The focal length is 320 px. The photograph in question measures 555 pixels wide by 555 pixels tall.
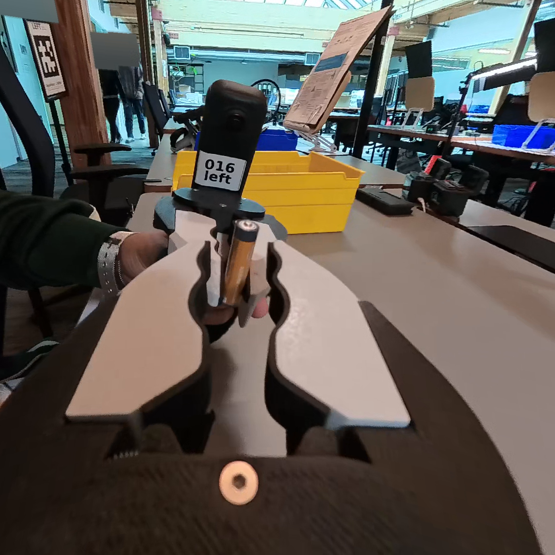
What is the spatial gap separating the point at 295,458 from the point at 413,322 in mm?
321

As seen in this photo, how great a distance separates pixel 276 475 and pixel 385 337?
0.047 metres

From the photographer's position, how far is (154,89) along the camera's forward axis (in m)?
2.252

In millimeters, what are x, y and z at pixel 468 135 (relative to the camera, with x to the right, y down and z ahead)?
(1311, -999, 2370)

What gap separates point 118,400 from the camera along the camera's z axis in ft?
0.211

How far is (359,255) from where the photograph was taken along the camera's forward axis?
0.485 m

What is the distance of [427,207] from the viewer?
726mm

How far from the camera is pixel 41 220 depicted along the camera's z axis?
287 millimetres

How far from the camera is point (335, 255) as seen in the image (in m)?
0.478

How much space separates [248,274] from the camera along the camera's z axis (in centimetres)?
15.8

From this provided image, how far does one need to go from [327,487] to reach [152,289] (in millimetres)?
68

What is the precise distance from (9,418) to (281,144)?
0.911m

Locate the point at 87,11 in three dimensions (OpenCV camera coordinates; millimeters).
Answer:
(-933, -1305, 1403)

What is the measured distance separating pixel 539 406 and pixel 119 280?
354 mm

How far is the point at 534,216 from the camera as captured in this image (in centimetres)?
215.8

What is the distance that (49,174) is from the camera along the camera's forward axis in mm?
956

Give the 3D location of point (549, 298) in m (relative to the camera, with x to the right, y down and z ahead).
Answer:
(0.314, 0.023, 0.419)

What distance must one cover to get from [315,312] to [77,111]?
1.961 m
